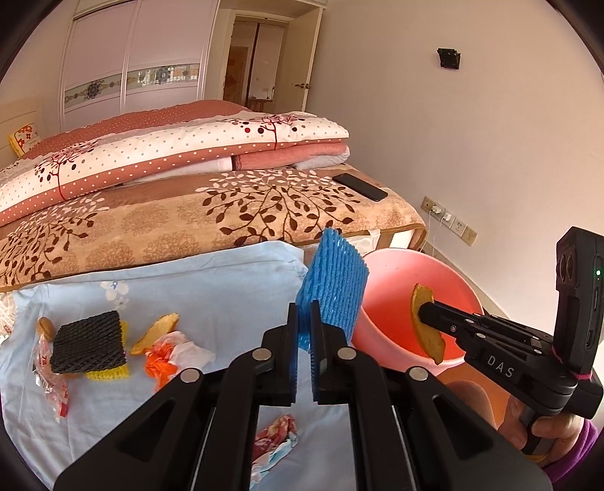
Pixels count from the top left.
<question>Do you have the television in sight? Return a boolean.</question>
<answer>False</answer>
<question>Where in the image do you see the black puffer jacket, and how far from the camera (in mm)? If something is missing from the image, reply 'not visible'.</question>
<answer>not visible</answer>
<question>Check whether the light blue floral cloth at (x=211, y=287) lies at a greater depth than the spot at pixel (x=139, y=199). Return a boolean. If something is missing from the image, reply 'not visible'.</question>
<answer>False.</answer>
